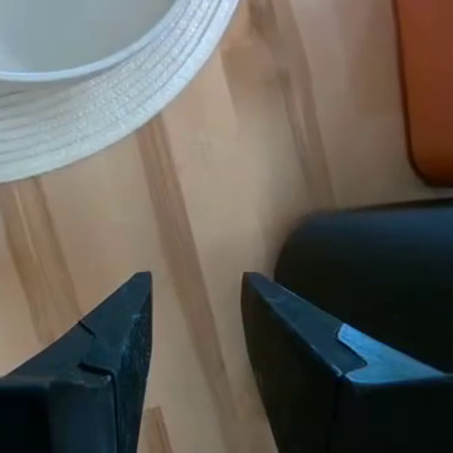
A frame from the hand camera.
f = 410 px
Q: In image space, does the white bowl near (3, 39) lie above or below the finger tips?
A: above
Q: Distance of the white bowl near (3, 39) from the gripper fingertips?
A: around 182 mm
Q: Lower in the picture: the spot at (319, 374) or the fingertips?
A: the spot at (319, 374)
